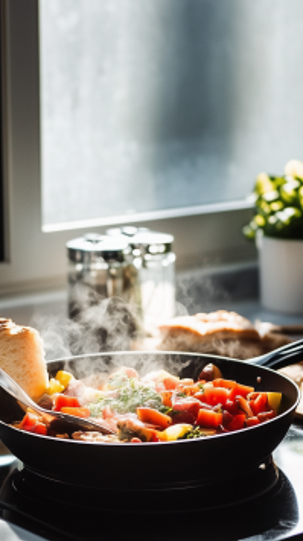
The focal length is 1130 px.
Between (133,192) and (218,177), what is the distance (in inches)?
8.8

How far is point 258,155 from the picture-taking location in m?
2.40

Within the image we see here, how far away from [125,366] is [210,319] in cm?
36

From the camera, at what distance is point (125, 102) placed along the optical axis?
216 cm

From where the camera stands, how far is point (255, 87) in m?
2.38

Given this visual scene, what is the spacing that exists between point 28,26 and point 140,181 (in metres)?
0.41

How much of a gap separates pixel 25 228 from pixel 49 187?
12 cm

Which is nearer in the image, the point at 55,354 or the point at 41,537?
the point at 41,537

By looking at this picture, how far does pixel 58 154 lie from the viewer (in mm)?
2067

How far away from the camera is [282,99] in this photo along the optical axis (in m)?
2.43

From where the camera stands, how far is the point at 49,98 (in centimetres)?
204

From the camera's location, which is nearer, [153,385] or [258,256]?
[153,385]

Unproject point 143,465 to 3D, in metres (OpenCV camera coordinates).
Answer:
(-0.01, 0.19, 1.08)

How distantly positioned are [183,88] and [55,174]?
0.35m

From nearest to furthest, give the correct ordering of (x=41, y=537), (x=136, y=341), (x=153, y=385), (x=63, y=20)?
(x=41, y=537)
(x=153, y=385)
(x=136, y=341)
(x=63, y=20)

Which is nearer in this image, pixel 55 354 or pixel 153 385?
pixel 153 385

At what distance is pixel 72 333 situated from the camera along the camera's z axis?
1.81 metres

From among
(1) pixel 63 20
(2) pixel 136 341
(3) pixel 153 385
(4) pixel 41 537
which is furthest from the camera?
(1) pixel 63 20

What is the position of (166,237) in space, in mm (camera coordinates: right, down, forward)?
(25, -53, 1849)

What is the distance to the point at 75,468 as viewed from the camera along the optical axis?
1.10 metres

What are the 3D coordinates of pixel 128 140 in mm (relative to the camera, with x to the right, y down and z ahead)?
(-44, -249, 2171)

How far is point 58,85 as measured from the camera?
80.7 inches

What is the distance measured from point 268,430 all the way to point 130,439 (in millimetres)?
152
